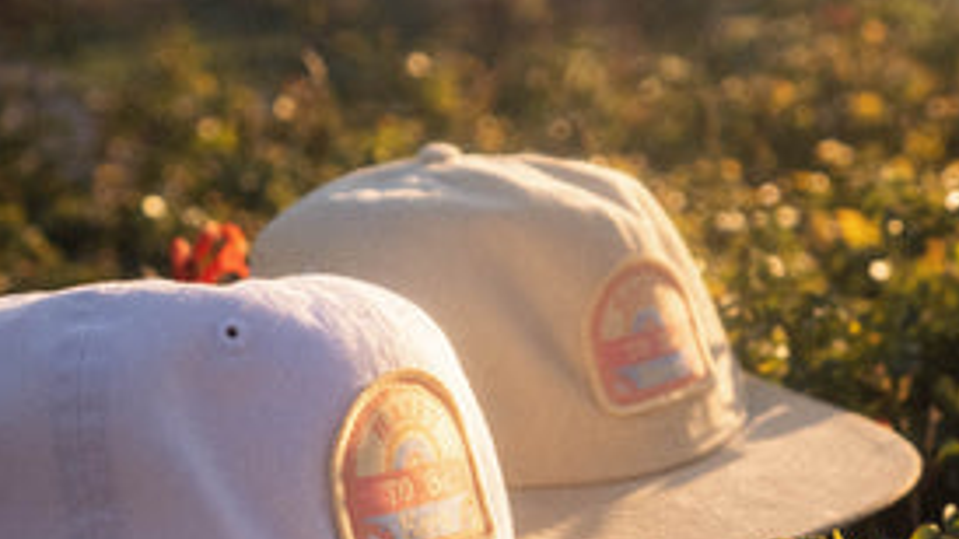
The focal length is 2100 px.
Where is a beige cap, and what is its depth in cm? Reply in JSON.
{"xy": [596, 362], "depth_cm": 72.3}
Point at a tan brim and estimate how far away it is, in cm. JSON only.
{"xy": [722, 495], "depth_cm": 71.7}
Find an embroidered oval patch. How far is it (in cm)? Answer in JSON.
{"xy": [407, 481], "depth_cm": 58.2}
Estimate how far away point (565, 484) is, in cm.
71.9
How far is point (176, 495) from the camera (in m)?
0.551
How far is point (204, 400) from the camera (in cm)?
56.3
